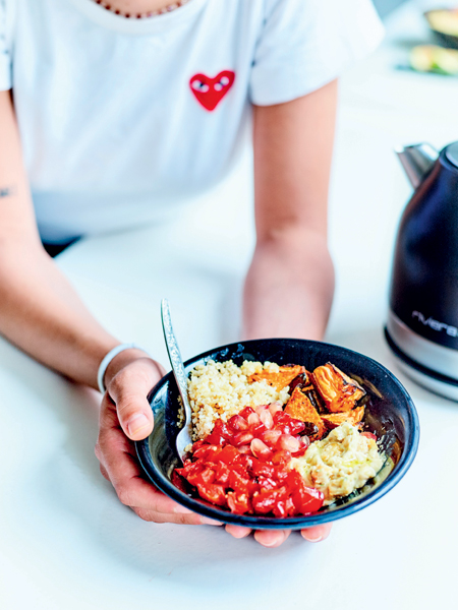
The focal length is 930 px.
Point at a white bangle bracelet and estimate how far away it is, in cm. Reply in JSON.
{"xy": [110, 359], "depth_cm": 73.2}
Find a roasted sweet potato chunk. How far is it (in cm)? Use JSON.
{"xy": [279, 376], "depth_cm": 67.9}
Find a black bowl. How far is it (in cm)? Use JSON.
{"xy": [310, 355], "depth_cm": 68.5}
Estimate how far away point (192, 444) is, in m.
0.644
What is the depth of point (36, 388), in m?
0.757
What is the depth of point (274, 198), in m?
0.856
